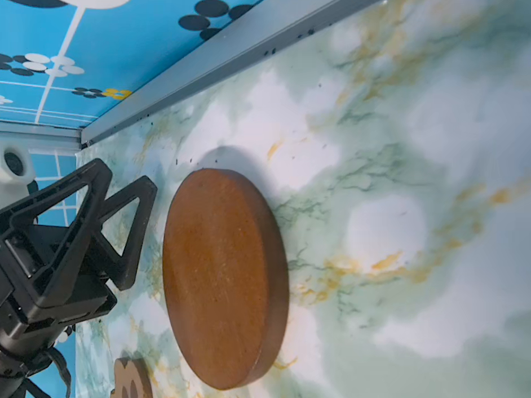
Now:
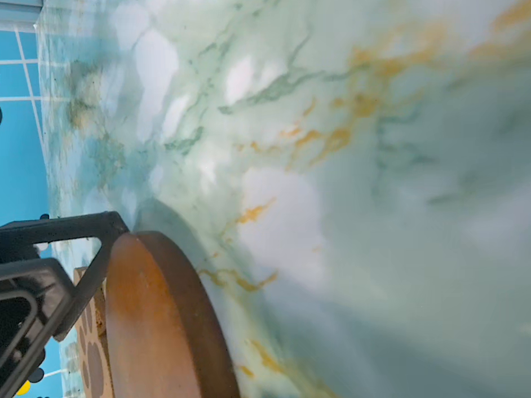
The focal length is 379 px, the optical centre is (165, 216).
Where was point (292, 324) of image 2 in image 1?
[306, 386]
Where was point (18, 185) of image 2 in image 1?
hidden
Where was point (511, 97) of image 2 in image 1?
[379, 293]
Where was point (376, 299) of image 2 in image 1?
[344, 369]
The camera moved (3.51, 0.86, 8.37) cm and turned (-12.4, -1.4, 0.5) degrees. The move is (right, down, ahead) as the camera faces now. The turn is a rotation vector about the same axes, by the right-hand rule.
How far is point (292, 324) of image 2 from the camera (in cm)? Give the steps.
Match in image 1: (306, 386)
Lens distortion: small, but non-square pixels can throw off triangulation
Depth ≈ 8.0 cm
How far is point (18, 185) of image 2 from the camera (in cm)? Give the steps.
Match in image 1: hidden, so can't triangulate
Depth ≈ 57.6 cm
